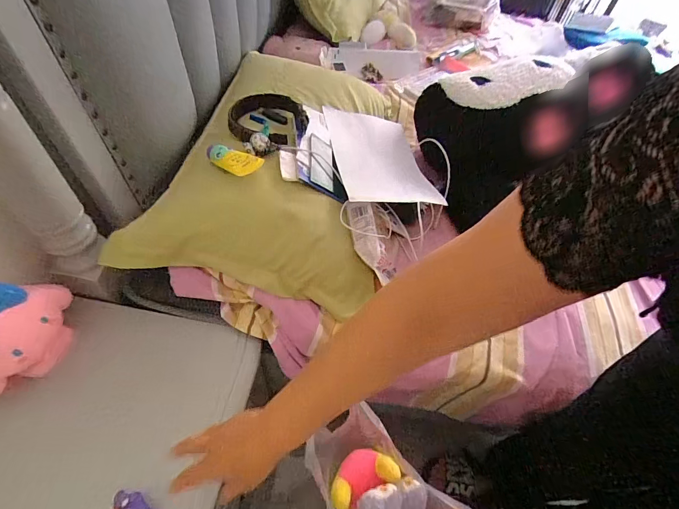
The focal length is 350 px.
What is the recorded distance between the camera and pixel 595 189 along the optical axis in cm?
19.2

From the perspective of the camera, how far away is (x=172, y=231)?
22.06 inches

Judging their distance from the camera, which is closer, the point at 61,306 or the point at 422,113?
the point at 61,306

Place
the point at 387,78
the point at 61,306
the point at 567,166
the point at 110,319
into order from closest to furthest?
the point at 567,166 → the point at 61,306 → the point at 110,319 → the point at 387,78

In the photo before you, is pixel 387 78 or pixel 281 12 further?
pixel 281 12

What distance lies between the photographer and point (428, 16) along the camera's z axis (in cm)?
139.9

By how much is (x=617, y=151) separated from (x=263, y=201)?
1.547ft

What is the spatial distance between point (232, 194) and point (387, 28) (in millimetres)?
1131

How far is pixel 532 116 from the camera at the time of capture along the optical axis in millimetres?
778

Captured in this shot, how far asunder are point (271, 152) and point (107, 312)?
41.7cm

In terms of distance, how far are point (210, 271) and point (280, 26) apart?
1276mm

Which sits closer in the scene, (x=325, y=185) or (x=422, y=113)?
(x=325, y=185)

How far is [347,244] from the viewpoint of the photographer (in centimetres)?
61.9

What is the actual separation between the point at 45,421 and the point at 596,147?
2.641 feet

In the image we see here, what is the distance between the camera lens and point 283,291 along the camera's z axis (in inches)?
23.54

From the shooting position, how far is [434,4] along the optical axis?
4.574 feet

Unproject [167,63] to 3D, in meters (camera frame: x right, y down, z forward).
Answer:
(-0.352, -0.390, 0.717)

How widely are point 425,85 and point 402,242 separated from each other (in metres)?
0.663

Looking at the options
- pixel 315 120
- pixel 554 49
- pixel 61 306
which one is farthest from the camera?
pixel 554 49

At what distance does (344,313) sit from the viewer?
615mm

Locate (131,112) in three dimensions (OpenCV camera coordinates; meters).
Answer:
(-0.439, -0.300, 0.743)

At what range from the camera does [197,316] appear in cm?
63.3

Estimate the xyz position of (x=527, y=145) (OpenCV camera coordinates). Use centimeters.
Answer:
(43.7, -25.4, 81.6)
